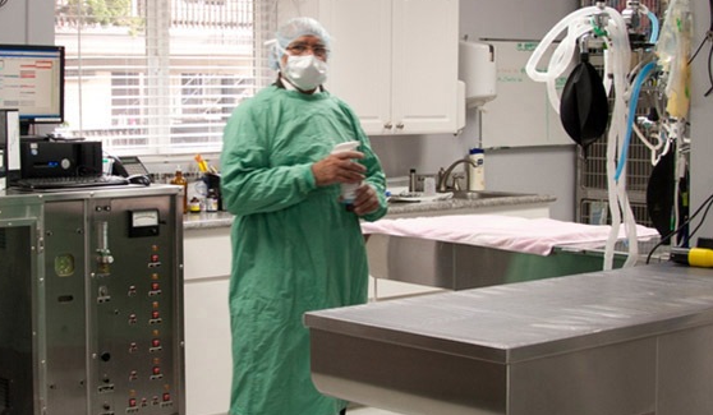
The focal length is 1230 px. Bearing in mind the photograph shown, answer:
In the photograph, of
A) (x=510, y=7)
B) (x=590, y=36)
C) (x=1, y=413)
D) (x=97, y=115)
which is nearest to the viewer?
(x=590, y=36)

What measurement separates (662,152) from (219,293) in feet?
7.28

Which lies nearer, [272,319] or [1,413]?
[272,319]

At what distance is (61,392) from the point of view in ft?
15.9

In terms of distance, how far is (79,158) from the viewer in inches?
200

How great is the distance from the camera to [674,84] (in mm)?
3693

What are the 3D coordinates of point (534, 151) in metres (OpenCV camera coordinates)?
(1.07, -0.34, 7.28)

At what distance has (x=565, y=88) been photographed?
142 inches

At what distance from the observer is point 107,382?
195 inches

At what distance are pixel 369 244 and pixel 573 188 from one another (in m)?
2.96

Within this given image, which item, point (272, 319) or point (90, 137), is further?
point (90, 137)

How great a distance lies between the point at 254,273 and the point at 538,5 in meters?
3.78

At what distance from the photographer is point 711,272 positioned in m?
3.50

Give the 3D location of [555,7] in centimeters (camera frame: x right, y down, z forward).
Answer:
(119, -120, 731)

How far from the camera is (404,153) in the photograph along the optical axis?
671 cm

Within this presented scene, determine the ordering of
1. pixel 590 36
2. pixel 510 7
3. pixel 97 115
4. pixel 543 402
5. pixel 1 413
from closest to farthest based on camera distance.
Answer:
pixel 543 402, pixel 590 36, pixel 1 413, pixel 97 115, pixel 510 7

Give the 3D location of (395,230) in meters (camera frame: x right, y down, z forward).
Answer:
(0.15, 0.09, 4.66)

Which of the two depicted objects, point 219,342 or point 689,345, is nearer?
point 689,345

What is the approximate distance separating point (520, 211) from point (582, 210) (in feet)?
3.35

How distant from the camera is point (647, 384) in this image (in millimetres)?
2772

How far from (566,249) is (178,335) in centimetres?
188

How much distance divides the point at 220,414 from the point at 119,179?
1122mm

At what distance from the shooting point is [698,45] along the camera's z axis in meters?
3.67
